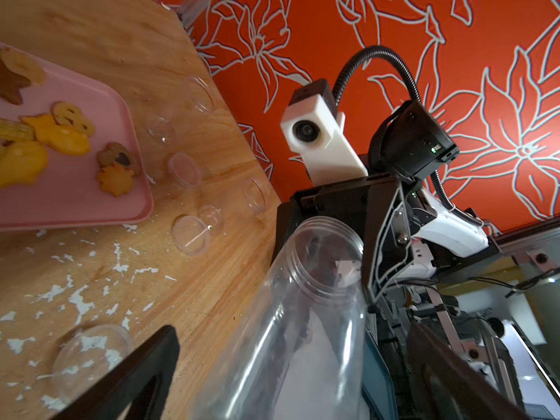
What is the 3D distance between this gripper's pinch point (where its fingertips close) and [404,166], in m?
0.223

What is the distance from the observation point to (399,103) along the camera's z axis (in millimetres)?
632

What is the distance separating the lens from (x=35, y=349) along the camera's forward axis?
0.227 meters

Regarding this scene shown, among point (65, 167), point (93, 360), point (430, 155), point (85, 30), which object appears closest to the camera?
point (430, 155)

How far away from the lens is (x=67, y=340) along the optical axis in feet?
0.807

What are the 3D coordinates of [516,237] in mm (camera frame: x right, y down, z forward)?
(661, 72, 628)

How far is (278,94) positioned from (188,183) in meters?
0.441

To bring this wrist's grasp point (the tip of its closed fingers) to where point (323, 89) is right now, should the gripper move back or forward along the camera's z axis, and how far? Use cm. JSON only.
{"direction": "forward", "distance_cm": 8.2}

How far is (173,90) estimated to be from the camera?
53.4cm

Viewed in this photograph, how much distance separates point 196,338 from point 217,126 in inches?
18.51

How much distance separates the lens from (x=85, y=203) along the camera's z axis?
0.993 ft

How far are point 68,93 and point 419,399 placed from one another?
481 millimetres

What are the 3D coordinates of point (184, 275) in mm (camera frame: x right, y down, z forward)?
(-148, 95, 378)

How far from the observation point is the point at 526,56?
20.24 inches

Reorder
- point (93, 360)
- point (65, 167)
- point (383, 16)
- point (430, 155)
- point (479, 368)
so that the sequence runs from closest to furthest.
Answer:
1. point (430, 155)
2. point (93, 360)
3. point (65, 167)
4. point (383, 16)
5. point (479, 368)

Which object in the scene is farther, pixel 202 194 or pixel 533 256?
pixel 533 256

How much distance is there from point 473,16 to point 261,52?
0.549 metres

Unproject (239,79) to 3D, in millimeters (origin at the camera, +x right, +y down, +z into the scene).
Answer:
(-129, -399, 762)

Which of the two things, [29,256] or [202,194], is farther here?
[202,194]

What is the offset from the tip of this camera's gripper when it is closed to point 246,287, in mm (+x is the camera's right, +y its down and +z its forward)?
(-69, 97, 381)

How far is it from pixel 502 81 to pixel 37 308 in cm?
92.2

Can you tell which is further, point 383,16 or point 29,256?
point 383,16

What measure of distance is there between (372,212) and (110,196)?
34.0 centimetres

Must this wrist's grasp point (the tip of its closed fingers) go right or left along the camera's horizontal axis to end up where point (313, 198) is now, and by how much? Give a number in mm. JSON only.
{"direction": "right", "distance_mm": 28}

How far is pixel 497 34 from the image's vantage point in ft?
1.702

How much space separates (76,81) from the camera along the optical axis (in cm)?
35.3

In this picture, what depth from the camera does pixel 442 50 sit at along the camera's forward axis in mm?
563
